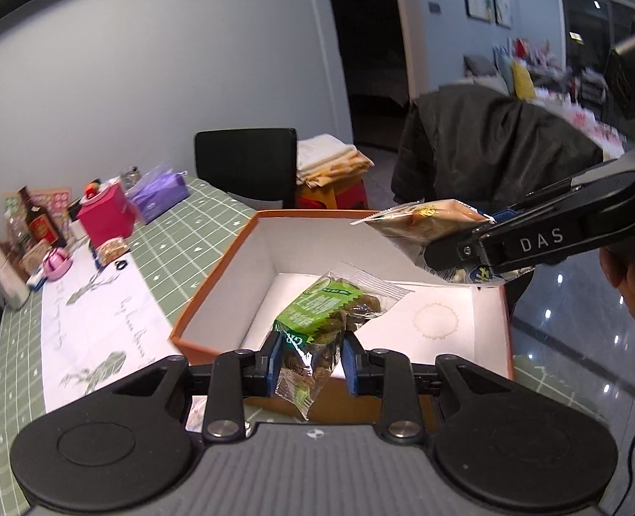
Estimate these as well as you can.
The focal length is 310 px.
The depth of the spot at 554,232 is ninety-three millimetres.
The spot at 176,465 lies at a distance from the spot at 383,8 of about two thousand seven hundred forty-nine millimetres.
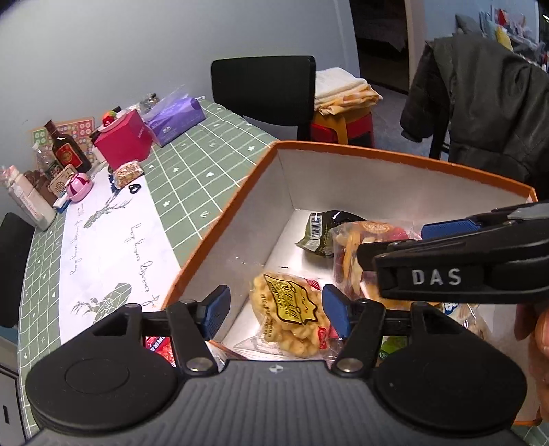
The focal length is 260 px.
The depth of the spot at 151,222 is four hundred twenty-eight millimetres.
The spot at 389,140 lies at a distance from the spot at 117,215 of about one thousand six hundred thirty-two millimetres.
